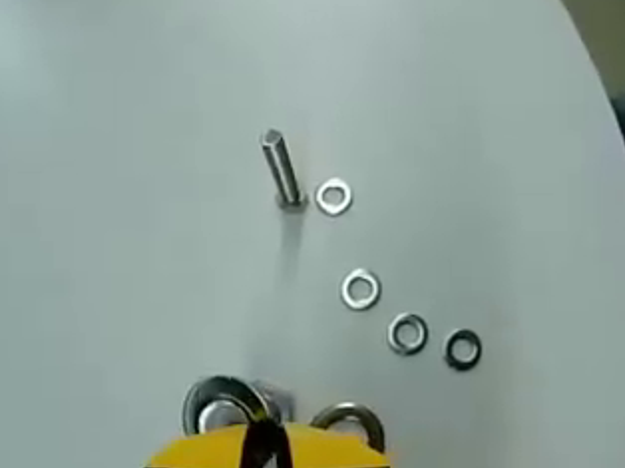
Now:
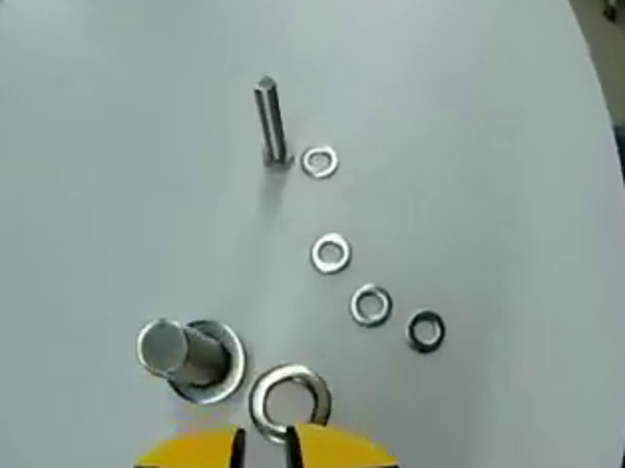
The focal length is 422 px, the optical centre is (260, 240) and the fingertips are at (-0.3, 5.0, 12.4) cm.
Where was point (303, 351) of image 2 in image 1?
[348, 388]
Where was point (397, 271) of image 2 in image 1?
[426, 297]
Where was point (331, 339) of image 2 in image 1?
[373, 372]
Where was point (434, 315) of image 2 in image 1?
[469, 333]
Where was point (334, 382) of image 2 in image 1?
[383, 413]
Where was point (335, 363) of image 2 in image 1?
[381, 395]
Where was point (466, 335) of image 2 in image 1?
[500, 348]
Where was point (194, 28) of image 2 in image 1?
[176, 71]
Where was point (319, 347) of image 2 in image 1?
[363, 381]
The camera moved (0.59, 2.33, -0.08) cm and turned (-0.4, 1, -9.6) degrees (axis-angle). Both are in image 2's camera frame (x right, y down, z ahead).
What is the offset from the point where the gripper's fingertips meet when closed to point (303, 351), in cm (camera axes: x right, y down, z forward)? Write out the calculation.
Same point in image 1: (348, 388)
Lens distortion: too large to triangulate
Depth by eye ≈ 18.6 cm
Right of the camera = (x - centre x) × depth / focal length = (303 - 260) × 18.6 / 422 = 1.9 cm
Down from the camera = (y - centre y) × depth / focal length = (351 - 240) × 18.6 / 422 = 4.9 cm
From the fingertips = (right, down, depth) - fingertips = (1.9, 4.9, 18.6) - (-0.3, 5.0, 12.4) = (2.2, -0.1, 6.2) cm
Would the fingertips close on that exact spot? no
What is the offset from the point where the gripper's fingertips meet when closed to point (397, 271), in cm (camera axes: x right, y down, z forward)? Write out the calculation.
Same point in image 1: (426, 297)
Lens distortion: small
Without the rotation = (426, 297) rotated by (0.4, -1, 9.6) degrees = (406, 320)
Shift in y = 320 - 271 = 49 px
Pixels from centre = 320 - 240 = 80 px
Depth = (focal length × move down - pixels from centre × move ahead) / shift = (422 × 2.33 - 80 × (-0.08)) / 49 = (983.26 - (-6.4)) / 49 = 989.66 / 49 = 20.2 cm
Right of the camera ≈ 6.8 cm
Down from the camera ≈ 1.6 cm
From the fingertips = (right, down, depth) - fingertips = (6.8, 1.6, 20.2) - (-0.3, 5.0, 12.4) = (7.1, -3.4, 7.8) cm
Would the fingertips close on that exact spot? no
